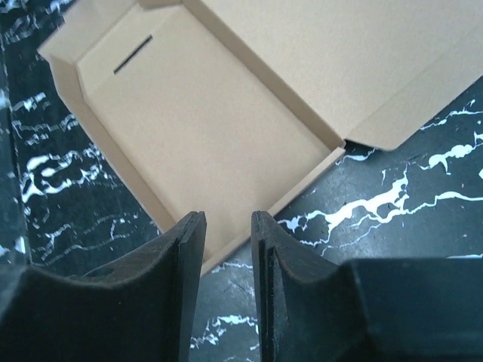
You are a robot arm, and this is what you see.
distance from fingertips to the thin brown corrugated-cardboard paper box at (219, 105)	5 inches
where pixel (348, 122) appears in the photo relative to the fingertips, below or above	above
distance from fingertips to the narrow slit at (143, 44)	8 inches
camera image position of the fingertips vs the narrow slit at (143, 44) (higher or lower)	lower
